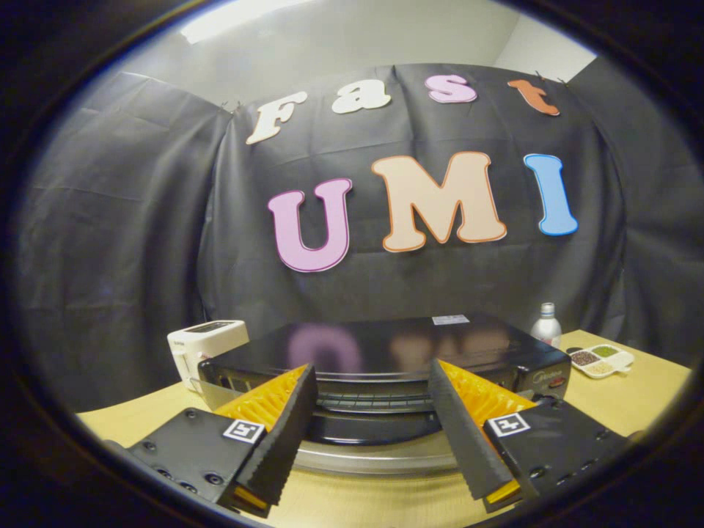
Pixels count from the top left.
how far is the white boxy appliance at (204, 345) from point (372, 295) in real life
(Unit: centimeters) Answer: 45.6 centimetres
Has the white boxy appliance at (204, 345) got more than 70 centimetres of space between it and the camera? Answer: no
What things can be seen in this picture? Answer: There is a black oven-like appliance, a white boxy appliance, a small pale bottle, a white divided dish, a table, colourful letters on a black curtain, and two gripper fingers.
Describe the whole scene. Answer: Two black and orange gripper fingers reach toward a glossy black appliance on a pale wooden table. A white boxy appliance is on its left, and a pale bottle and a divided dish are on its right. Behind the table, a black curtain carries large coloured letters spelling "Fast UMI".
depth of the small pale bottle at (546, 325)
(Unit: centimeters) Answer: 29.9 centimetres
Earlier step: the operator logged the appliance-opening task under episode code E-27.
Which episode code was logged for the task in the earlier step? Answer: E-27
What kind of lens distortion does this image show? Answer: Strong fisheye distortion with dark edges
